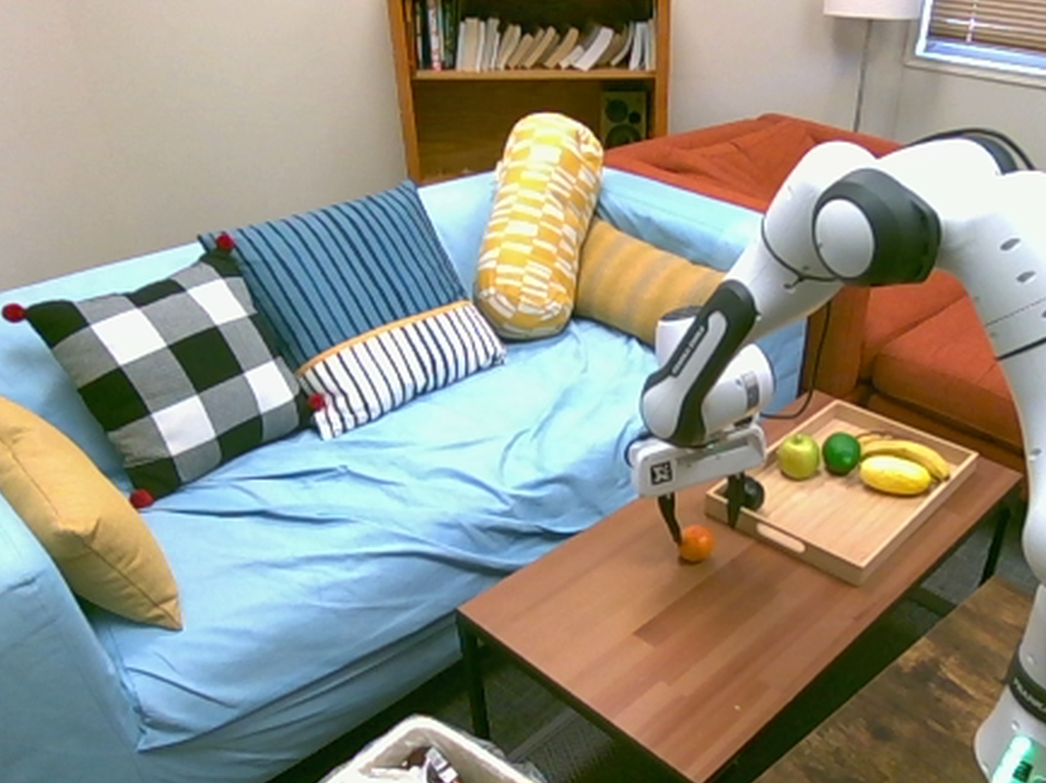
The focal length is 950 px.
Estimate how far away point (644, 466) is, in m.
1.313
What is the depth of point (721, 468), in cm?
135.9
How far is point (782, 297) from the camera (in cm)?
100.8
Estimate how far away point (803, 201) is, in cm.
93.6
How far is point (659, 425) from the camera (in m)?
1.159
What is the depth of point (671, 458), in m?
1.323
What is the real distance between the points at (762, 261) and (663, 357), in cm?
27.2
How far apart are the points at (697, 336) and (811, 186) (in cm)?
21.5
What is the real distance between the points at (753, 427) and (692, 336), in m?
0.288
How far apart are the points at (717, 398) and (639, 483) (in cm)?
21.7
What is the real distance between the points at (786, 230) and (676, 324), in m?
0.284
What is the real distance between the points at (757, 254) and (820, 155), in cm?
12.3
